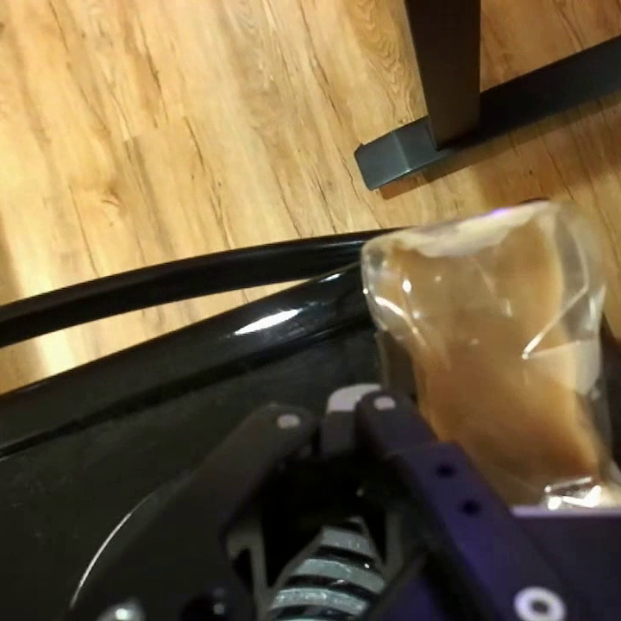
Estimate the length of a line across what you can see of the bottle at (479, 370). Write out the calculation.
Physical span ≈ 5.3 cm
Opposite edges: (390, 385), (601, 351)
Span in pixels = √((601 − 390)² + (385 − 351)²) = 214 px
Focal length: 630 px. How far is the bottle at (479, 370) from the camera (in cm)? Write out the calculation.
Distance = focal length × physical span ÷ span in pixels = 630 × 5.3 ÷ 214 = 15.6 cm
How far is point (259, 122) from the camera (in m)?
1.217
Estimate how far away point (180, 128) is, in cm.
124.0
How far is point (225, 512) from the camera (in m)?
0.093
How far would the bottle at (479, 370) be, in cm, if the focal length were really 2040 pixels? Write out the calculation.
Distance = focal length × physical span ÷ span in pixels = 2040 × 5.3 ÷ 214 = 50.5 cm
